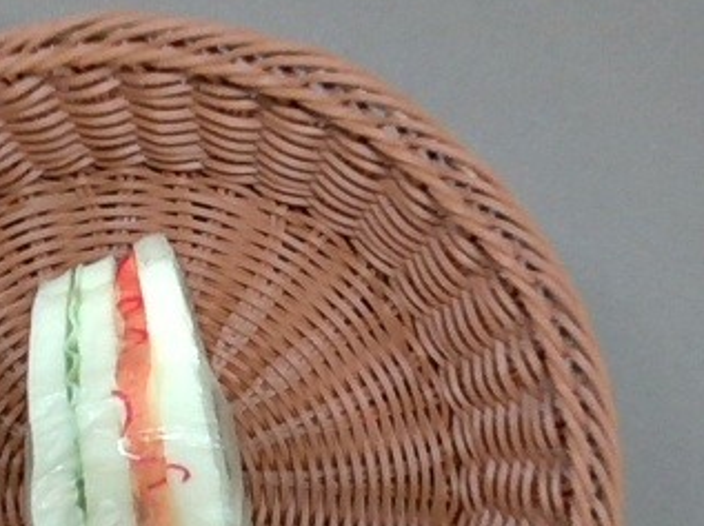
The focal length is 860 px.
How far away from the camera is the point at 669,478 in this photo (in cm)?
32.5

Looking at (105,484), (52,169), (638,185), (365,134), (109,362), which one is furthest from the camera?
(638,185)

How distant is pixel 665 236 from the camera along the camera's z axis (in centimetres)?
32.7

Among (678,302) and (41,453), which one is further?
(678,302)

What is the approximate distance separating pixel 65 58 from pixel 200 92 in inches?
1.56

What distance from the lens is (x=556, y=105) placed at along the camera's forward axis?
0.323 meters

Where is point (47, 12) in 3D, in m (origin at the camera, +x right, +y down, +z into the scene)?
(-0.105, -0.086, 0.296)

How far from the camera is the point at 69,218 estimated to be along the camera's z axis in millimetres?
285

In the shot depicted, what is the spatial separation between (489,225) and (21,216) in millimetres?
151

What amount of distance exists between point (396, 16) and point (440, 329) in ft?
0.362

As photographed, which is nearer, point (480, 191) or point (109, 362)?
point (109, 362)

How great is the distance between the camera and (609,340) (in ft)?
1.058

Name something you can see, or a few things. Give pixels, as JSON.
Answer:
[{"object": "slippery clear-wrapped triangle sandwich", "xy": [138, 524]}]

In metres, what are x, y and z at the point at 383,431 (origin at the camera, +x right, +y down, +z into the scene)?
(0.010, 0.058, 0.295)

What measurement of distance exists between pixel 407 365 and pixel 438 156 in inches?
2.97

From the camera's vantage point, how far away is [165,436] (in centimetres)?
21.2

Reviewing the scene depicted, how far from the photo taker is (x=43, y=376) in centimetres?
22.5

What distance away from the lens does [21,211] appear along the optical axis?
28.1 cm
